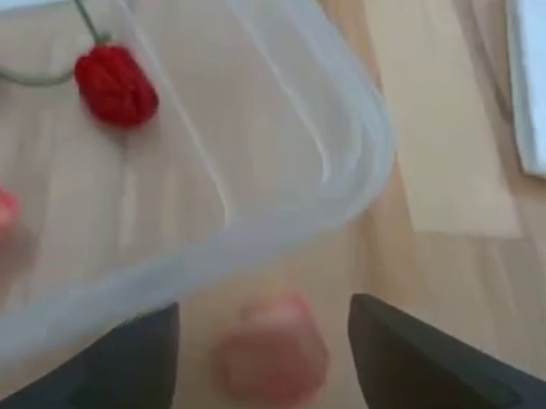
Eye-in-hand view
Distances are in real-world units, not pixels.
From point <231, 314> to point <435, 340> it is 5.9 cm.
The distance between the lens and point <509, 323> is 14.7 cm.
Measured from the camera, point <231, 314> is 12.5 cm away.
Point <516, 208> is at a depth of 17.0 cm.
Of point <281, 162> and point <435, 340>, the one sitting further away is point <281, 162>.
